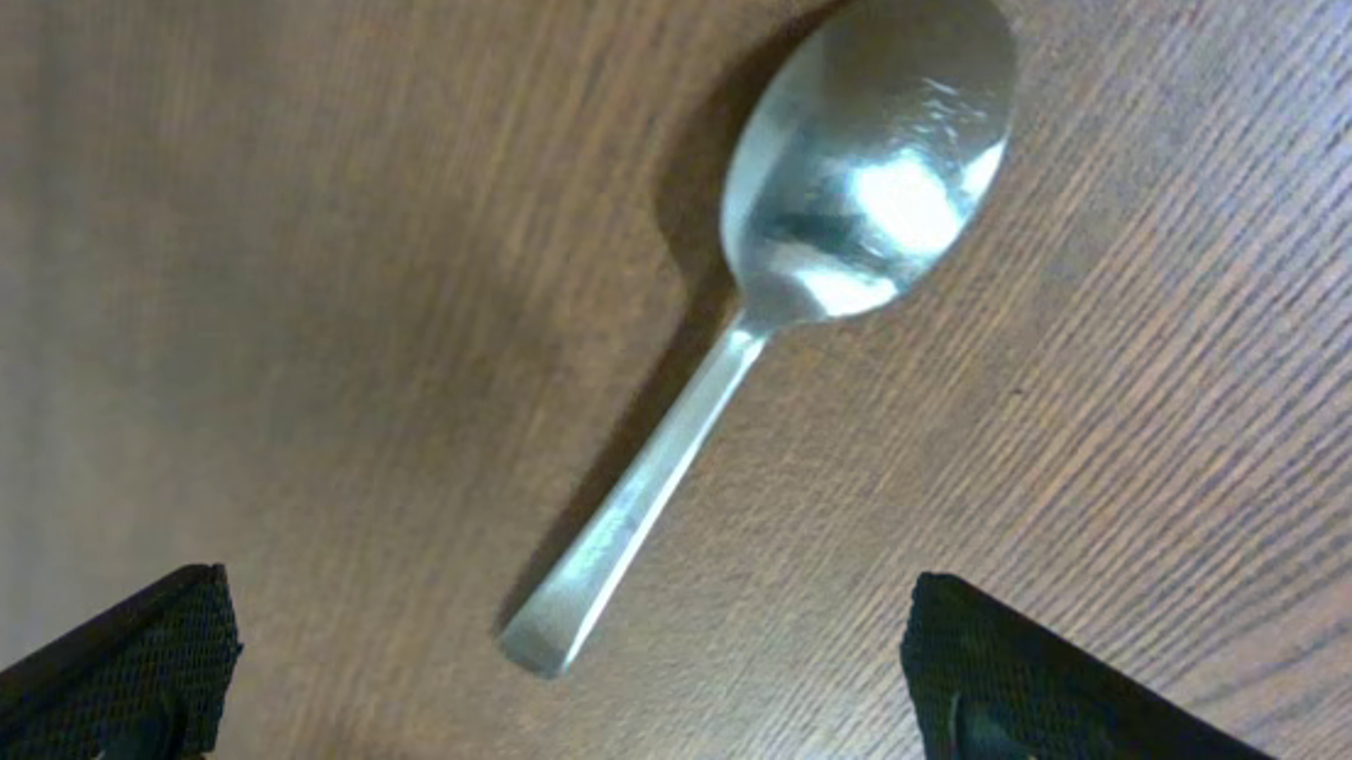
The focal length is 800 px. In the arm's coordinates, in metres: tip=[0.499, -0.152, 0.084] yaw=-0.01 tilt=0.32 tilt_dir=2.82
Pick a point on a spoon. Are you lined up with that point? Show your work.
Spoon: at (871, 147)
Where the gripper would land: (685, 353)
Error right in the picture: about 0.033 m
Error up in the picture: about 0.047 m
Picture right, in the arm's axes = (cos(yaw), sin(yaw)) = (cos(-0.01), sin(-0.01)) = (1.000, -0.010)
Picture up, in the arm's axes = (-sin(yaw), cos(yaw)) = (0.010, 1.000)
Move = error right * picture right + error up * picture up = 0.033 * (1.000, -0.010) + 0.047 * (0.010, 1.000) = (0.033, 0.047) m
Goal = tip + move = (0.499, -0.152) + (0.033, 0.047) = (0.532, -0.105) m
Distance to move = sqrt(0.033^2 + 0.047^2) = 0.057 m
Lined up (within 0.02 m)? 0.057 >= 0.02, so no
